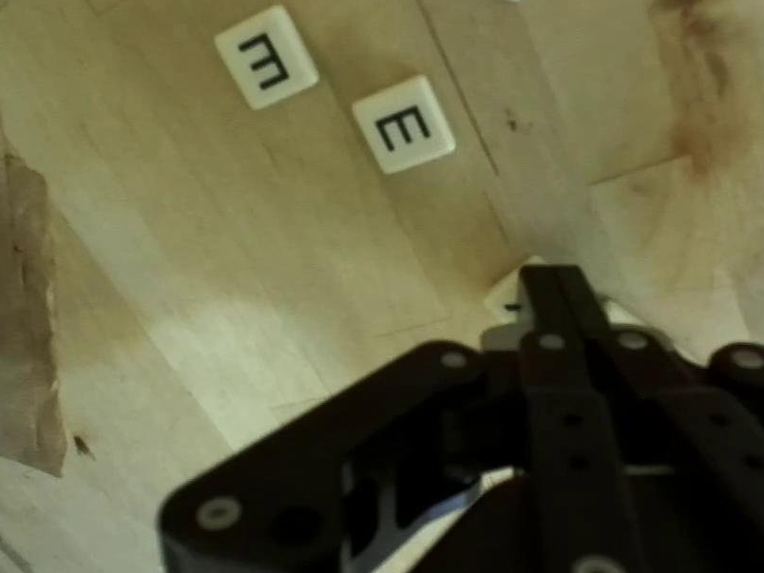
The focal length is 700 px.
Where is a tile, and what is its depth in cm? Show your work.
Pixel: (261, 48)
Edges: (247, 19), (286, 97)
Apparent size = sqrt((286 - 247)^2 + (97 - 19)^2) = 87 px
Real size ≈ 1.9 cm
Depth = focal length * real size / apparent size = 700 * 1.9 / 87 = 15.3 cm
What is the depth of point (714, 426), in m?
0.10
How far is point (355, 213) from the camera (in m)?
0.18
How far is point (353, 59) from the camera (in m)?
0.16
